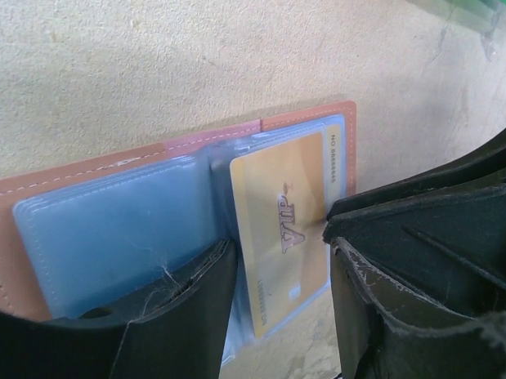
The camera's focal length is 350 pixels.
### Teleop check — nudging the hand 50 mm forward, would it still be short of the gold card near <280, 186>? Answer in JSON.
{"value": false}

